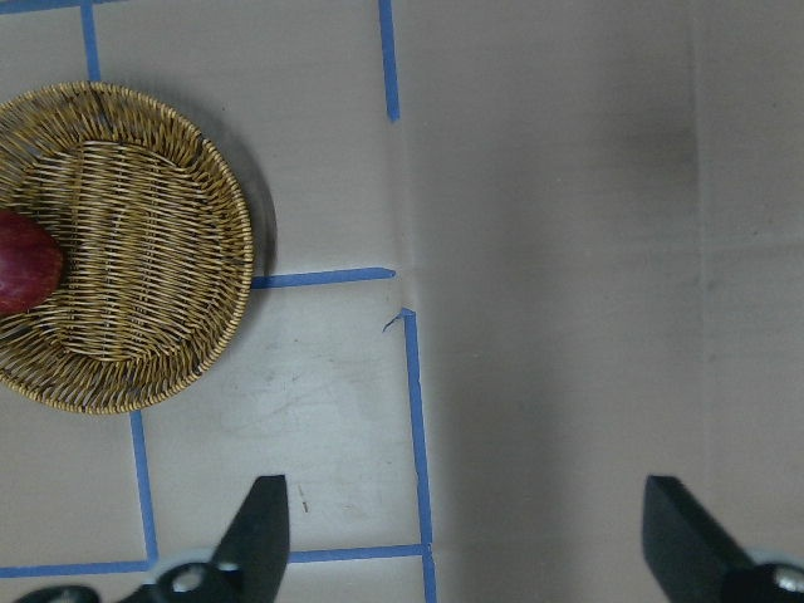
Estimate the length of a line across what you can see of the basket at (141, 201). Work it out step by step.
Actual size ≈ 24.2 cm
Edges: (126, 88), (126, 411)
Size in pixels = 411 - 88 = 323 px
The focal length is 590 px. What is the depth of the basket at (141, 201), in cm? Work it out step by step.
Depth = focal length × actual size / size in pixels = 590 × 24.2 / 323 = 44.2 cm
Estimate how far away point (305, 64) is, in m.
0.456
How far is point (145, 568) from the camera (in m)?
0.509
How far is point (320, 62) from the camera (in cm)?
45.6
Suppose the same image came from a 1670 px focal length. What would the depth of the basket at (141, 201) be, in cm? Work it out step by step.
Depth = focal length × actual size / size in pixels = 1670 × 24.2 / 323 = 125.1 cm
